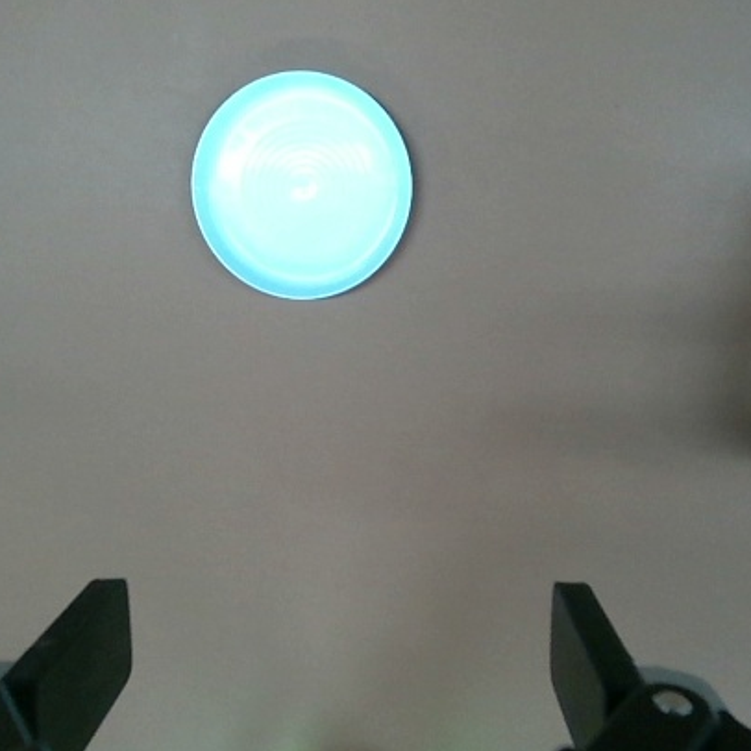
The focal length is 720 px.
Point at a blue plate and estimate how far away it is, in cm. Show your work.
Pixel: (302, 169)
Endpoints: (302, 73), (302, 298)
Size in pixels = 298 - 73 = 225 px
Actual size ≈ 18.4 cm
Distance from the camera = focal length · actual size / size in pixels = 720 · 18.4 / 225 = 58.9 cm
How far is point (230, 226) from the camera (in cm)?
61.3
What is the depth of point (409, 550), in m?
0.67
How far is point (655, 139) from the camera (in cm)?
57.8
